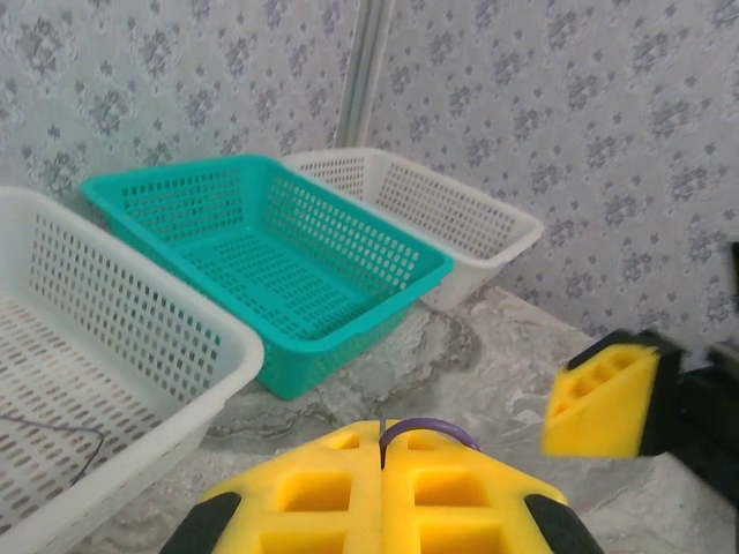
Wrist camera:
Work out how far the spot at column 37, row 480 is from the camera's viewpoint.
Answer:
0.316 m
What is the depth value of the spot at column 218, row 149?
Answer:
0.650 m
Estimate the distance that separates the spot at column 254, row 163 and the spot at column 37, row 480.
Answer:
0.452 m
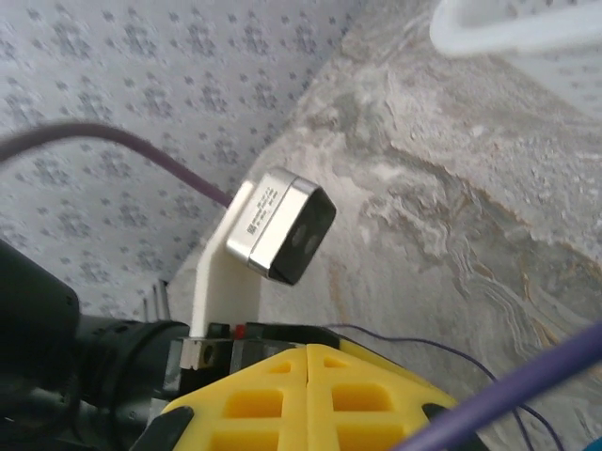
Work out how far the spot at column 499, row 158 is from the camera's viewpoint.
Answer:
0.246 m
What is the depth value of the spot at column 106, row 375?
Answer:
0.147 m
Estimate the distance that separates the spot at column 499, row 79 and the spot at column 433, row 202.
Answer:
0.112 m
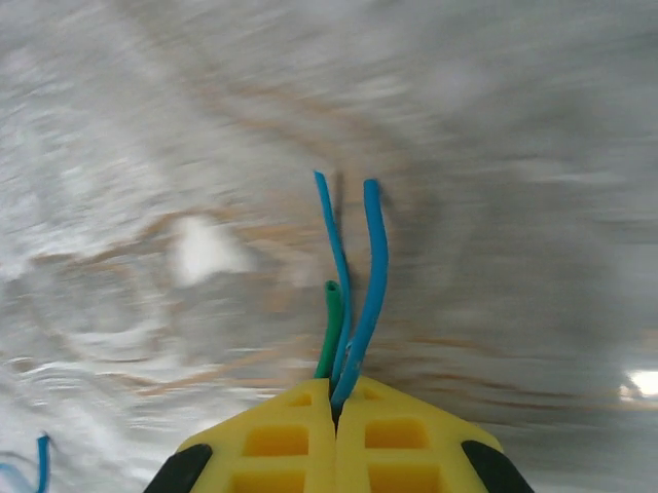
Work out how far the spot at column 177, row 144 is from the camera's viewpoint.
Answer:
0.097 m
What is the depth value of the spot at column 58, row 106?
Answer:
0.108 m
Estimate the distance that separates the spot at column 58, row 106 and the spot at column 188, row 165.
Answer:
0.045 m
